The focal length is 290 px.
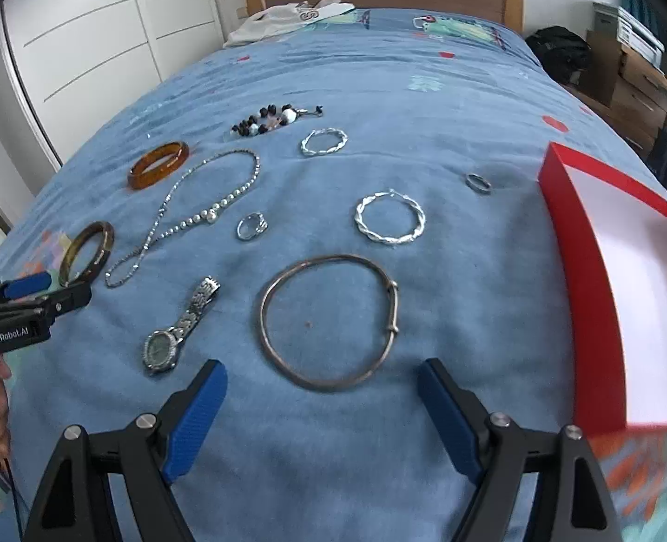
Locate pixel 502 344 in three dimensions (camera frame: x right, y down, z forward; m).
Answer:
(0.077, 0.032, 0.110)

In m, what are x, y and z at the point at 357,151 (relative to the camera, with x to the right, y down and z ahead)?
(0.019, -0.092, 0.208)

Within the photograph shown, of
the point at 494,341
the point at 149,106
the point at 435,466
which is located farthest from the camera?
the point at 149,106

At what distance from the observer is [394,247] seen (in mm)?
148

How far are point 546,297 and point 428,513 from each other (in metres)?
0.120

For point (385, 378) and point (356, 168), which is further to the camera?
point (356, 168)

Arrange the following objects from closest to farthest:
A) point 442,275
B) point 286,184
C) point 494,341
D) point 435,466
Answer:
1. point 435,466
2. point 494,341
3. point 442,275
4. point 286,184

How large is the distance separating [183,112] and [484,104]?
42.9 centimetres

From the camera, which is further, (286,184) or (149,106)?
(149,106)

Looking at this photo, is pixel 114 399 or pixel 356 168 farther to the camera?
pixel 356 168

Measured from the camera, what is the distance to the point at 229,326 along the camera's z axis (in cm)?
13.3

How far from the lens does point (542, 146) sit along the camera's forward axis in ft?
0.728

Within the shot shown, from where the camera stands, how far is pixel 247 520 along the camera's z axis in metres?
0.079

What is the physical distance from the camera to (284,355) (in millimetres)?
121

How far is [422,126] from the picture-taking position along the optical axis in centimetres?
23.4

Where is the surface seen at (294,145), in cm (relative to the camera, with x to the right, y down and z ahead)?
(-3.2, -10.6, 22.4)

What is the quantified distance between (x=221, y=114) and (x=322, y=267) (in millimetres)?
285

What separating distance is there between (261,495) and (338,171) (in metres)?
0.194

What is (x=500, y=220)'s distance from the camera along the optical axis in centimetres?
15.6

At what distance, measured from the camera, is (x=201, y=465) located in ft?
0.306

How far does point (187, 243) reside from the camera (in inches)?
6.84

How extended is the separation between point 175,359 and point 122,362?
0.139 ft

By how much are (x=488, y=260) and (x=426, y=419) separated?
0.292 ft
